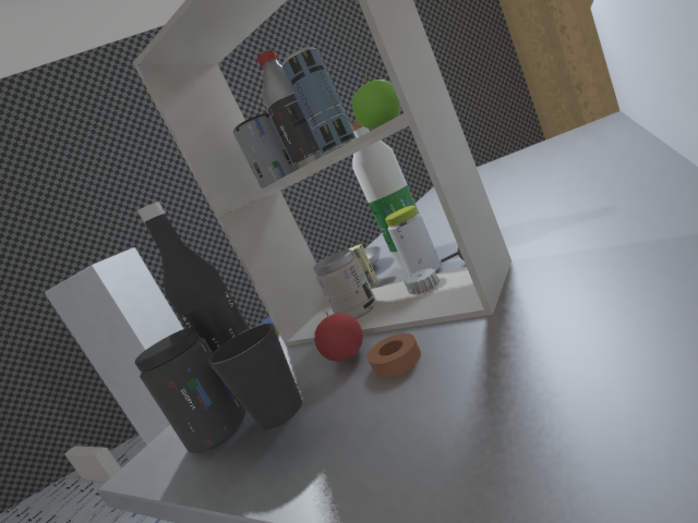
Assess if the spot at pixel (301, 295) is at a larger distance from the camera than the bottle at pixel (287, 112). True or false?

true

From where this photo was taken, how far away is the jar at pixel (190, 390)? I need it in centimeters.

45 cm, roughly.

distance camera the can at pixel (264, 149)
I need it in centimeters.

Close to 62 cm.

Checking: how far is the spot at pixel (291, 442) from my camera right now? I need it in centimeters.

Roughly 41 cm from the viewpoint.

What's the z-distance of the spot at pixel (322, 392) from the camera? I need it in centimeters.

About 48 cm.

